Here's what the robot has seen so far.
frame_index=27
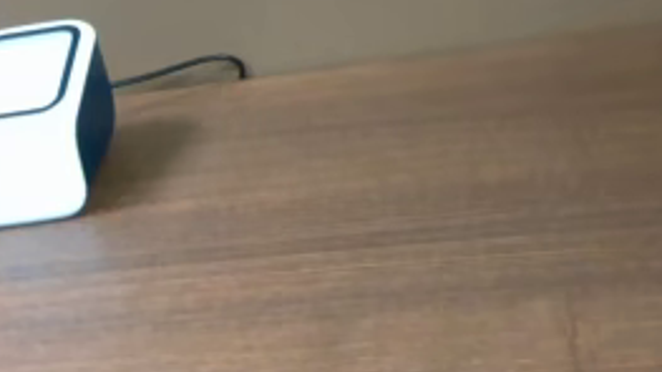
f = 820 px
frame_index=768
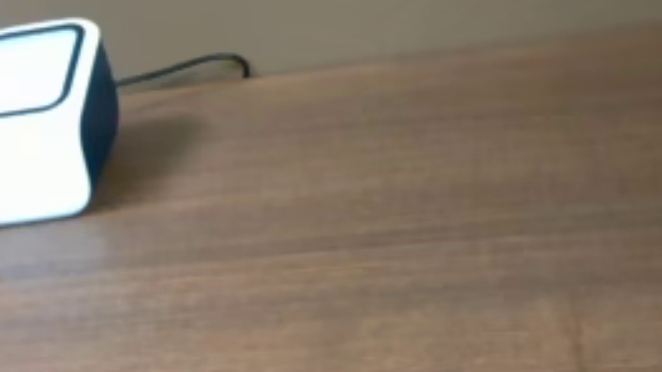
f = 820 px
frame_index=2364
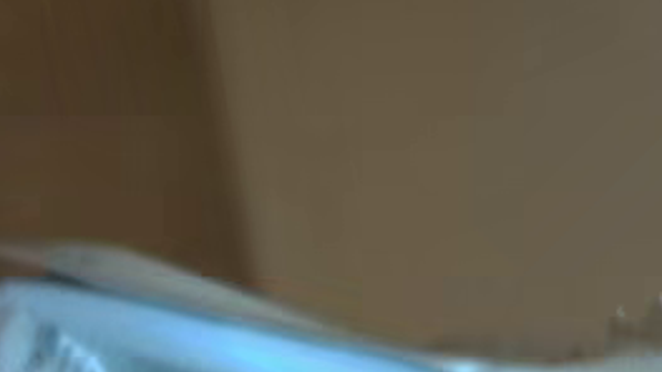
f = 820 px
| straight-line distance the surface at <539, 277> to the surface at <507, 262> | 0.023 m |
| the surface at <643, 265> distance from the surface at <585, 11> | 0.165 m |
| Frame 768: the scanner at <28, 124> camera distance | 0.488 m |
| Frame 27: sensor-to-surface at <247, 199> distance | 0.492 m |
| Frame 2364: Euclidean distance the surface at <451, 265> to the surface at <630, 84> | 0.166 m |
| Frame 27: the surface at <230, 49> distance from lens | 0.635 m |
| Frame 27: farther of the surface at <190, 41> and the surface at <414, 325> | the surface at <190, 41> |
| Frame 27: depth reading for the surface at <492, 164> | 0.478 m |
